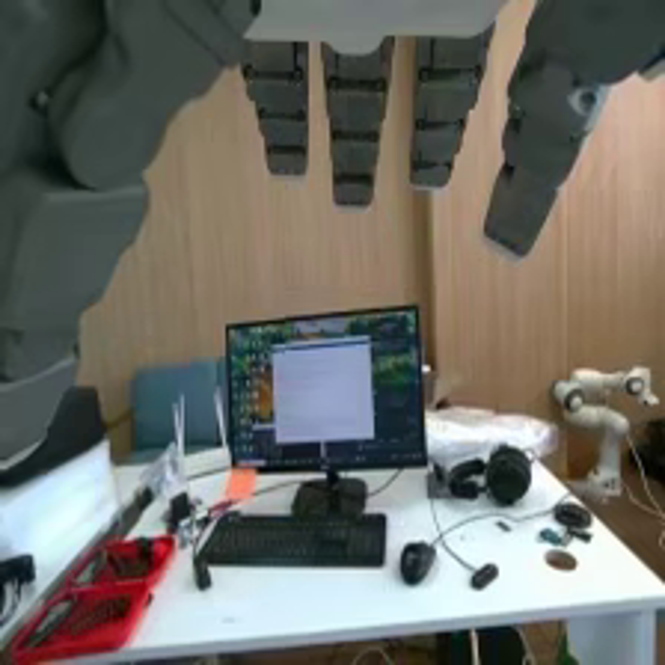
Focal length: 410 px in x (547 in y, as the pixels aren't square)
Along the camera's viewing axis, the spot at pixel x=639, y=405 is 2.73 m out.
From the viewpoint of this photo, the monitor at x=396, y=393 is 1.07 m away.
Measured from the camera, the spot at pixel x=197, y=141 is 2.69 m away.
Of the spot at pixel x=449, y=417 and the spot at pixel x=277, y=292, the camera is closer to the spot at pixel x=449, y=417.
